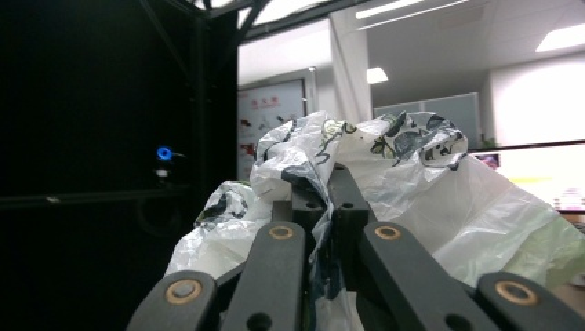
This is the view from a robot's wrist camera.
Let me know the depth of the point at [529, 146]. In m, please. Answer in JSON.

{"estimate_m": 1.520}

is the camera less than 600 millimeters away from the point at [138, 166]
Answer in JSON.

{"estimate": false}

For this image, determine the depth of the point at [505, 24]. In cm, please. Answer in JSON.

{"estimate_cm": 290.3}

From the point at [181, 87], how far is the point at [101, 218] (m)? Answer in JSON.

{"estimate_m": 0.771}

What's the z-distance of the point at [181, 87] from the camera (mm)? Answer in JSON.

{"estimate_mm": 1621}

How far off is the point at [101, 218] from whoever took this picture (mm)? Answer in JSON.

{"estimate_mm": 1270}

